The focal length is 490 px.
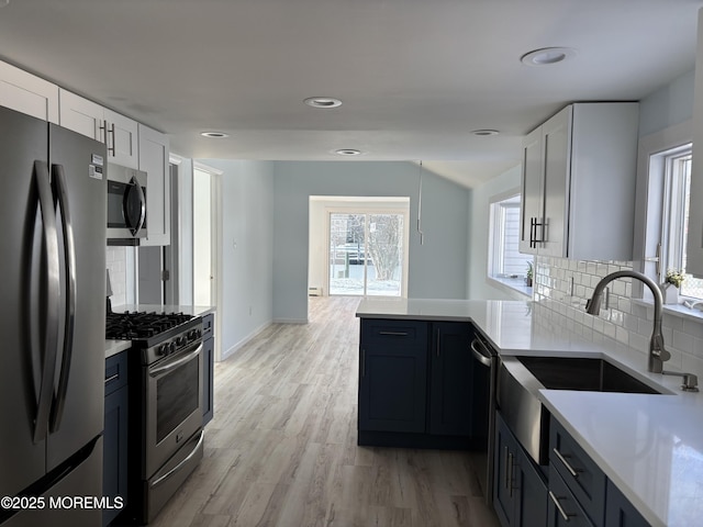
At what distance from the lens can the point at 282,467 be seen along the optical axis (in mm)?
3049

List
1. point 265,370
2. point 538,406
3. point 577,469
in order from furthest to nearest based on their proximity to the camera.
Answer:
point 265,370 → point 538,406 → point 577,469

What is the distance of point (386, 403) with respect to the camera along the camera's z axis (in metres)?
3.30

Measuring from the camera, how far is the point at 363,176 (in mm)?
7883

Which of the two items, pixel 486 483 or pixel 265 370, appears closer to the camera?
pixel 486 483

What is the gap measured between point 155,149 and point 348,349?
12.2 feet

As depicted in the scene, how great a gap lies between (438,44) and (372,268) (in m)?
9.85

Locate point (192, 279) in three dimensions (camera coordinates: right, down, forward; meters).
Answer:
(-1.57, 0.16, 4.89)

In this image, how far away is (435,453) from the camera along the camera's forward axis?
3.30 m

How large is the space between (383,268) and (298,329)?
14.6 ft

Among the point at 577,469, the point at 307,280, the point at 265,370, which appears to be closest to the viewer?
the point at 577,469

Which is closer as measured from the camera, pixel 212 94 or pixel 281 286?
pixel 212 94

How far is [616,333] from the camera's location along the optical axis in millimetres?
2529

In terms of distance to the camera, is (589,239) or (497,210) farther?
(497,210)

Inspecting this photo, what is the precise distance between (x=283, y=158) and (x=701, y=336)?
138 inches

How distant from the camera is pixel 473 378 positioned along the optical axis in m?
3.12

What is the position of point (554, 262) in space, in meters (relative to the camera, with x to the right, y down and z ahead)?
(1.44, 0.00, 3.53)

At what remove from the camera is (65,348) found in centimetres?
166

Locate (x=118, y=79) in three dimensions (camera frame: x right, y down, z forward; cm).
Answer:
(-105, -82, 222)

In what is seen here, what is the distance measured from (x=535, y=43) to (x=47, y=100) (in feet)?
6.73

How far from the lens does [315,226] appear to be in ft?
38.1

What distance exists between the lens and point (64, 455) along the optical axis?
1.74m

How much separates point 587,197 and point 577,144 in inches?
10.6
